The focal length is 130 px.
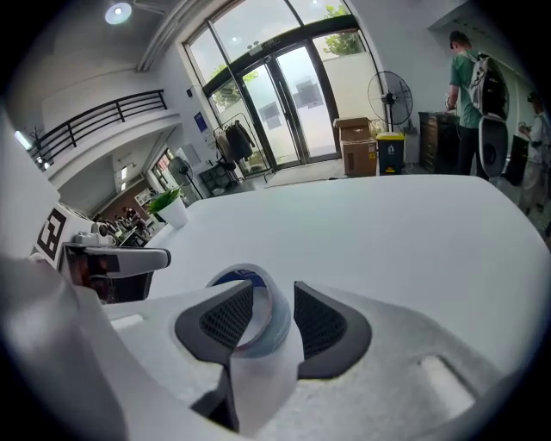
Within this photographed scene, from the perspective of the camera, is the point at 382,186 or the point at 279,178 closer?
the point at 382,186

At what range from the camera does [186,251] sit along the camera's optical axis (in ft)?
0.983

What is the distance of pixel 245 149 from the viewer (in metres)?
2.348

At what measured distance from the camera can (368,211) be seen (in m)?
0.188

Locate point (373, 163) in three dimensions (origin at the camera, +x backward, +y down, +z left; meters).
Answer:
(-1.465, -0.758, -1.398)

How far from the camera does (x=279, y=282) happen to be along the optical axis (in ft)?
0.529

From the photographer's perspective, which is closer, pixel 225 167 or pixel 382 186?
pixel 382 186

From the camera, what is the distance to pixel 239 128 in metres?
2.196

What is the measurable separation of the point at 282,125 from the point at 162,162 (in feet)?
18.015

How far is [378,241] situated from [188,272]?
0.345 m

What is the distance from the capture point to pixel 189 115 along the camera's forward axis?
2.447 m

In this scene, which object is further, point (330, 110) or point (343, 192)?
point (330, 110)

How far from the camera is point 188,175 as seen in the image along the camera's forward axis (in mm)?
2781

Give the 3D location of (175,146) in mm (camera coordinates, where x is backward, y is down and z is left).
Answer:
(-3311, -2286, 3123)

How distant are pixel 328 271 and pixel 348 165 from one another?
201.0 centimetres

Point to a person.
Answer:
(468, 81)

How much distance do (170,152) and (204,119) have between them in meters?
2.252

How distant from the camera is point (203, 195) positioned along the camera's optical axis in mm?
3434
